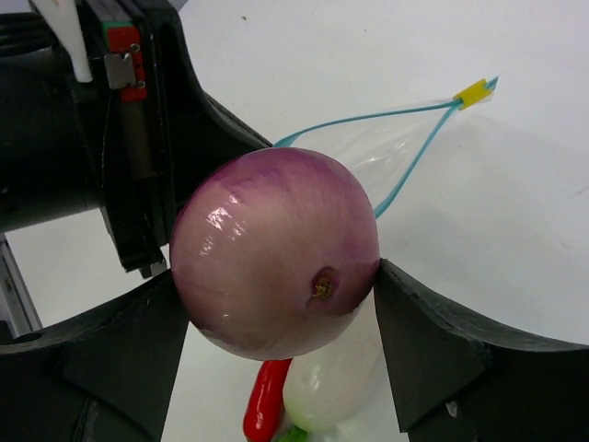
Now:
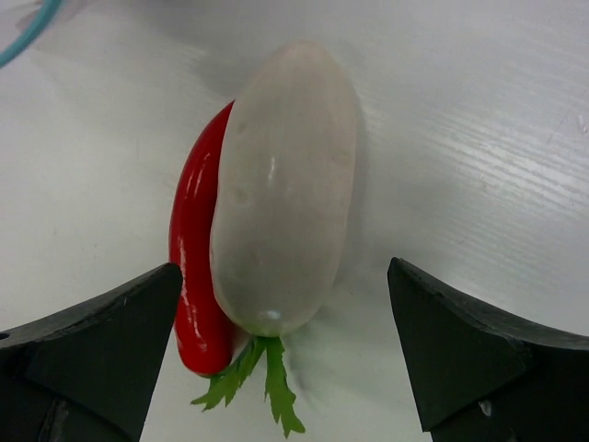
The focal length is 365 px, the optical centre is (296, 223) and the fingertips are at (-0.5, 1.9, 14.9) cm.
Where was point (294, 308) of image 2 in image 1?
[322, 416]
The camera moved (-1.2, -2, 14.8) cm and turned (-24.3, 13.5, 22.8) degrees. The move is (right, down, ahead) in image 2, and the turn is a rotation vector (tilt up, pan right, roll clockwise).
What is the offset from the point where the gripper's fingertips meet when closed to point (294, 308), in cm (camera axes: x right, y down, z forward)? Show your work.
Same point in image 1: (322, 416)
Lens distortion: small
Without the rotation = (322, 416) rotated by (24.3, -13.5, -22.8) degrees = (274, 243)
Shift in y = 243 − 308 = -65 px
Pixels from centre = 243 − 223 = 20 px
Depth = (focal length × move down − pixels from centre × move ahead) ÷ shift = (365 × (-2) − 20 × 14.8) ÷ (-65) = (-730 − 296) ÷ (-65) = -1026 ÷ (-65) = 15.8 cm
Right of the camera = (x − centre x) × depth ÷ focal length = (294 − 296) × 15.8 ÷ 365 = -0.1 cm
Down from the camera = (y − centre y) × depth ÷ focal length = (308 − 223) × 15.8 ÷ 365 = 3.7 cm
Offset = (right, down, depth) − fingertips = (-0.1, 3.7, 15.8) − (-0.5, 1.9, 14.9) = (0.4, 1.8, 0.9) cm
Would closing now pinch that exact spot? no
